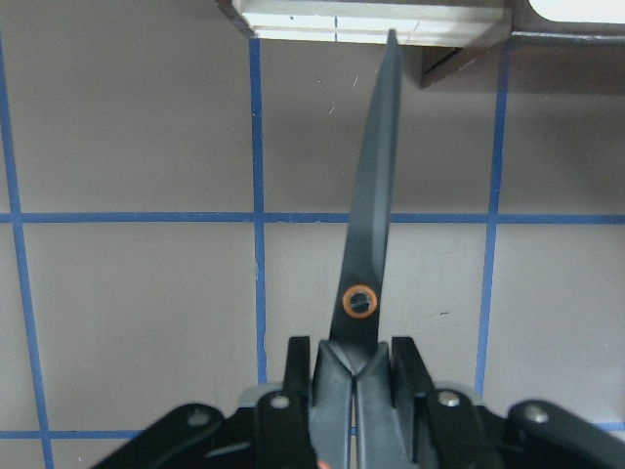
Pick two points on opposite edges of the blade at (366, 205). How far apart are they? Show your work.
Actual size ≈ 9.5 cm
Edges: (350, 368), (380, 66)
Size in pixels = sqrt((380 - 350)^2 + (368 - 66)^2) = 303 px
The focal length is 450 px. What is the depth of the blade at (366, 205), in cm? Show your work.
Depth = focal length * actual size / size in pixels = 450 * 9.5 / 303 = 14.1 cm
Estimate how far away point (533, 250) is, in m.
0.47
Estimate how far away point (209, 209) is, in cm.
45.4
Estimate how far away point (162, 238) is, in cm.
45.6
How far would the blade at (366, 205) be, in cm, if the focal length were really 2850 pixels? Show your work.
Depth = focal length * actual size / size in pixels = 2850 * 9.5 / 303 = 89.4 cm
